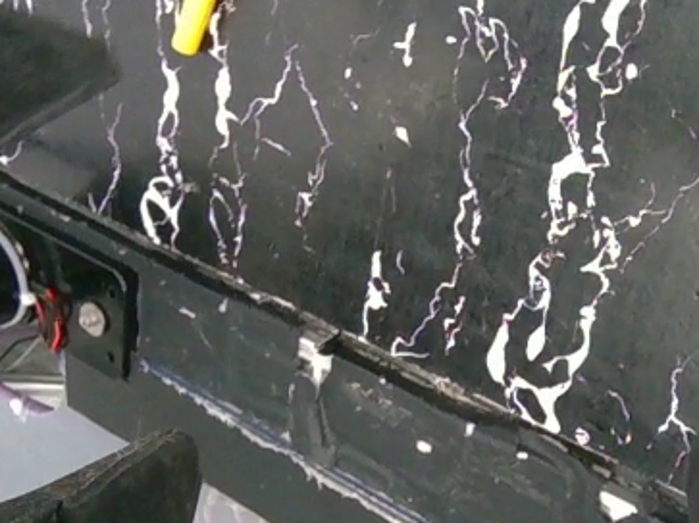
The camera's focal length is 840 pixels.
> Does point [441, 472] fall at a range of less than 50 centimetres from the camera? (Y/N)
Y
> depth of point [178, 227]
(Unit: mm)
440 millimetres
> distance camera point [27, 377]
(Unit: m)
0.563 metres
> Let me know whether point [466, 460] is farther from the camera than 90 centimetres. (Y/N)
N
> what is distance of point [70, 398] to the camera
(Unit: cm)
53.9 centimetres
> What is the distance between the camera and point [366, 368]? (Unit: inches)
15.6 inches
